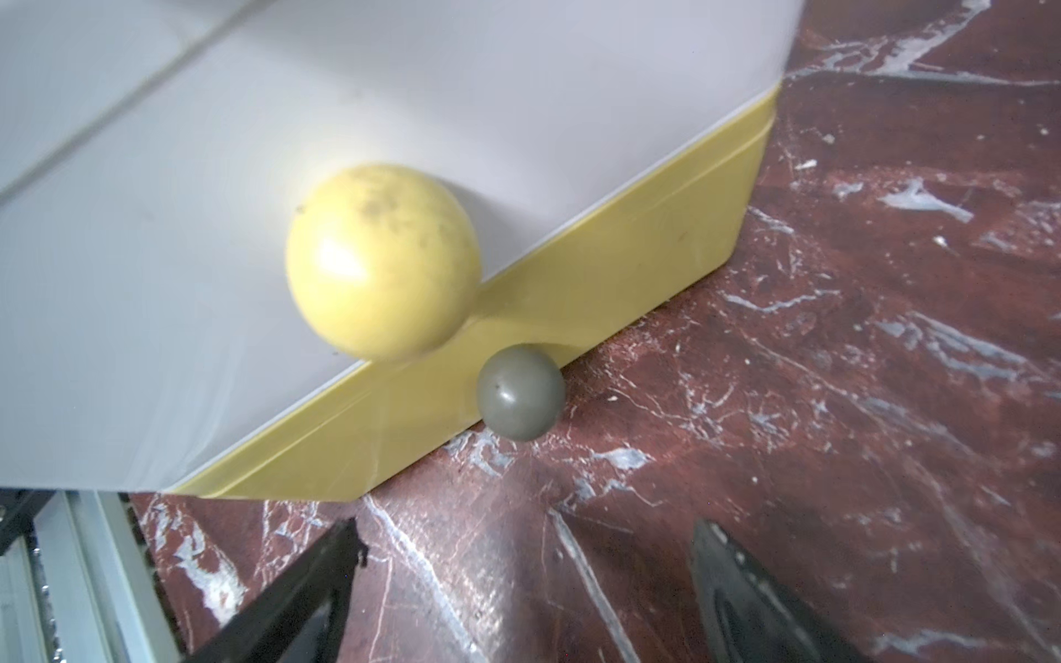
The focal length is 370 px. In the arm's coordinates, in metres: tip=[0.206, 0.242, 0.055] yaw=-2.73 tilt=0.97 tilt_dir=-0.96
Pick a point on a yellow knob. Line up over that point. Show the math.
Yellow knob: pixel (382, 261)
Spot straight below the gripper: (560, 537)
Gap right in the image ≈ 0.003 m
Gap up in the image ≈ 0.029 m
Image right, in the arm's axes = (cos(yaw), sin(yaw)) = (cos(-2.73), sin(-2.73)) = (-0.916, -0.400)
Image up, in the arm's axes = (-sin(yaw), cos(yaw)) = (0.400, -0.916)
Move = gap right × image right + gap up × image up = 0.003 × (-0.916, -0.400) + 0.029 × (0.400, -0.916) = (0.009, -0.028) m
Target = tip + move = (0.206, 0.242) + (0.009, -0.028) = (0.215, 0.214) m
Distance to move = √(0.009² + (-0.028)²) = 0.029 m
Lined up already (within 0.02 m)? 0.029 ≥ 0.02, so no
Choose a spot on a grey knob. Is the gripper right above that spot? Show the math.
Grey knob: pixel (520, 393)
Spot straight below the gripper: (560, 537)
Gap right in the image ≈ 0.000 m
Gap up in the image ≈ 0.035 m
Image right, in the arm's axes = (cos(yaw), sin(yaw)) = (cos(-2.73), sin(-2.73)) = (-0.916, -0.400)
Image up, in the arm's axes = (-sin(yaw), cos(yaw)) = (0.400, -0.916)
Move = gap right × image right + gap up × image up = 0.000 × (-0.916, -0.400) + 0.035 × (0.400, -0.916) = (0.014, -0.032) m
Target = tip + move = (0.206, 0.242) + (0.014, -0.032) = (0.220, 0.210) m
Distance to move = √(0.014² + (-0.032)²) = 0.035 m
Lined up (within 0.02 m)? 0.035 ≥ 0.02, so no
